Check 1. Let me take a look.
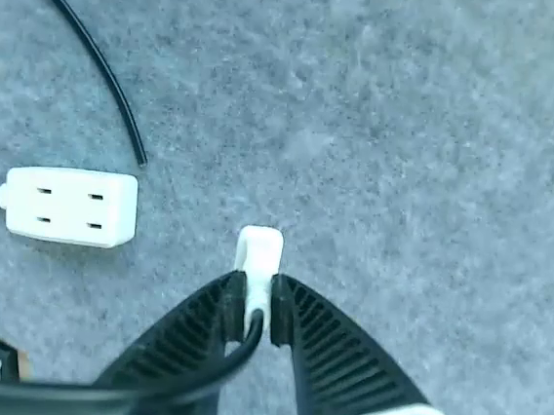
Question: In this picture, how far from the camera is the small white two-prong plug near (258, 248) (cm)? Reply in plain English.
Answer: The camera is 14.7 cm from the small white two-prong plug near (258, 248).

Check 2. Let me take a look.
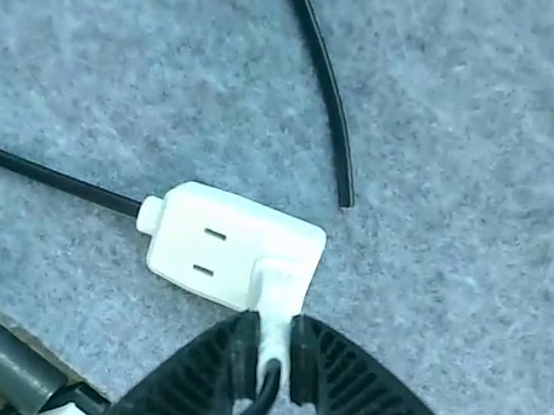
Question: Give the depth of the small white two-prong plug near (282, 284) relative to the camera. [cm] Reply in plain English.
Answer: 14.9 cm.

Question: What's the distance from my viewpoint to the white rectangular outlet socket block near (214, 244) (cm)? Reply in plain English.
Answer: It's about 15.9 cm away.

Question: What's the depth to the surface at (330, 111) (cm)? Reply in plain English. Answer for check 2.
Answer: The surface at (330, 111) sits about 16.2 cm away.

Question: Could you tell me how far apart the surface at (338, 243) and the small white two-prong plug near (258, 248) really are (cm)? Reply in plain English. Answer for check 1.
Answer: 5.5 cm or so.

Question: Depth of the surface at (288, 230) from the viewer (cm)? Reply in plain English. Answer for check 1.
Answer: 19.2 cm, roughly.

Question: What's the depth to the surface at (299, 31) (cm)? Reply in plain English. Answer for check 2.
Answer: Its depth is about 16.0 cm.

